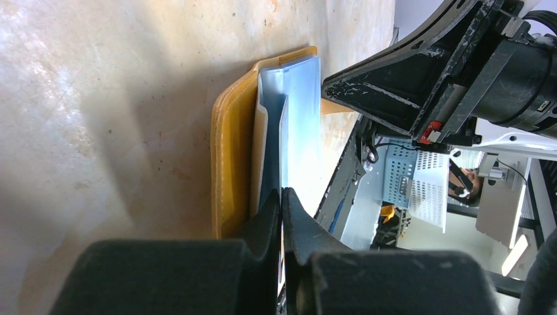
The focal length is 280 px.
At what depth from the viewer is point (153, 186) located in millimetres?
102

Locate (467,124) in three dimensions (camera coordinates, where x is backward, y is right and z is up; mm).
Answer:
(-402, 263, 47)

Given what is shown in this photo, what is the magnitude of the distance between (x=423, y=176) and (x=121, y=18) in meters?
0.835

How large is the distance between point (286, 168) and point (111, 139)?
8.6 cm

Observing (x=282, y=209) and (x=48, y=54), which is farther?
(x=282, y=209)

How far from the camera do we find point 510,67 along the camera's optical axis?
180mm

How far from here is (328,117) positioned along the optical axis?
28.3 cm

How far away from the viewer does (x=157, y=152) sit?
0.101 meters

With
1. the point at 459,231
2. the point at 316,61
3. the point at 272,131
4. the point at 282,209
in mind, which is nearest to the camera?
the point at 282,209

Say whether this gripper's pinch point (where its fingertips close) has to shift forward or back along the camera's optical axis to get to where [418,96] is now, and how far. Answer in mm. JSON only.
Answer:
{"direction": "forward", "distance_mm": 60}

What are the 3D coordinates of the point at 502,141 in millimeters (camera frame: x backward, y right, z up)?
(-387, 302, 22)

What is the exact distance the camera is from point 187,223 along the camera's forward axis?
122 millimetres

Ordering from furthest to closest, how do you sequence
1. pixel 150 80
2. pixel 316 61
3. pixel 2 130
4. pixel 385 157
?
1. pixel 385 157
2. pixel 316 61
3. pixel 150 80
4. pixel 2 130

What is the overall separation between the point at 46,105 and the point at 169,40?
44mm

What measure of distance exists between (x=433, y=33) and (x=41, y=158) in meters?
0.216

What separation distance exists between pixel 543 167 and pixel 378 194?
4.363 metres

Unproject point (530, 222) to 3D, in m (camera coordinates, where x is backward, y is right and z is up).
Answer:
(-3.724, 3.283, -0.858)

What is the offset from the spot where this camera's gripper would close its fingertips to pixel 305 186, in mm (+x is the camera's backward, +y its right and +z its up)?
(-67, 17, -2)

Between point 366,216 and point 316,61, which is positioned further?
point 366,216

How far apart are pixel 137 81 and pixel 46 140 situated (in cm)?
3.1

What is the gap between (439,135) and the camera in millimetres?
210

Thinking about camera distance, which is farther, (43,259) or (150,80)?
(150,80)

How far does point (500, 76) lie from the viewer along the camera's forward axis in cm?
18.2

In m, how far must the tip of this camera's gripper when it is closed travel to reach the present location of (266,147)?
0.029

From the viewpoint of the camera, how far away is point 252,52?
145 mm

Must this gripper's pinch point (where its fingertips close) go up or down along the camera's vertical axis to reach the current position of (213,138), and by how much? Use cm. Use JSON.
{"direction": "up", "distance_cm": 2.7}

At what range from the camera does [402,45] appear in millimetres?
212
